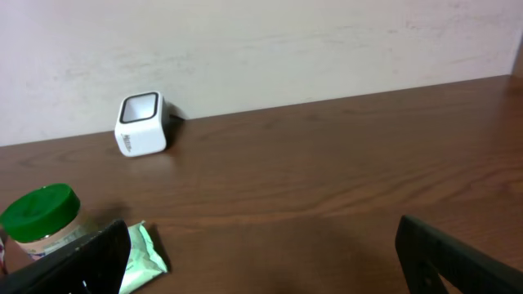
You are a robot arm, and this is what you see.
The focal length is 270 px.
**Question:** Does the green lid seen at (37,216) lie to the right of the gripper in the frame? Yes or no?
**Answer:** no

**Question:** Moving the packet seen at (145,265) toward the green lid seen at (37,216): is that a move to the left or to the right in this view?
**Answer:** left

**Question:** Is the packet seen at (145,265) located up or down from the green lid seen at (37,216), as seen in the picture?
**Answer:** down

